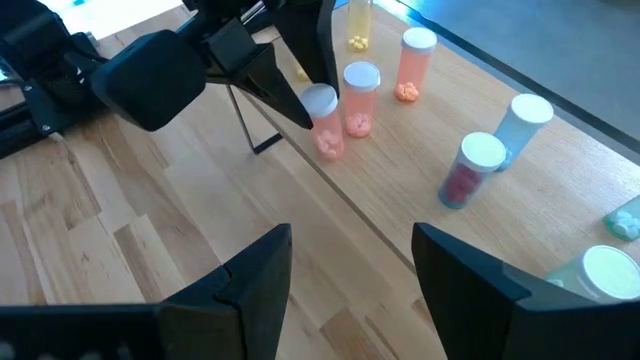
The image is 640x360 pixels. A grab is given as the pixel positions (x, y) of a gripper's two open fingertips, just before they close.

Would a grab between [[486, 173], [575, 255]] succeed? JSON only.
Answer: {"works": false, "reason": "finger_hits_object"}

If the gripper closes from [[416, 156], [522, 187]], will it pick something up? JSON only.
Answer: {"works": true}

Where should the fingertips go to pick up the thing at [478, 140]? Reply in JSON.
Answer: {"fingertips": [[435, 157], [502, 192]]}

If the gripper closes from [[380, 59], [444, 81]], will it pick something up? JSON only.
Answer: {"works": true}

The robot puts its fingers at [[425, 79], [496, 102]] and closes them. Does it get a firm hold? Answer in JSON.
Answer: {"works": false, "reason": "finger_hits_object"}

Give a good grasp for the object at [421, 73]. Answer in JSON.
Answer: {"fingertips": [[385, 63], [440, 72]]}

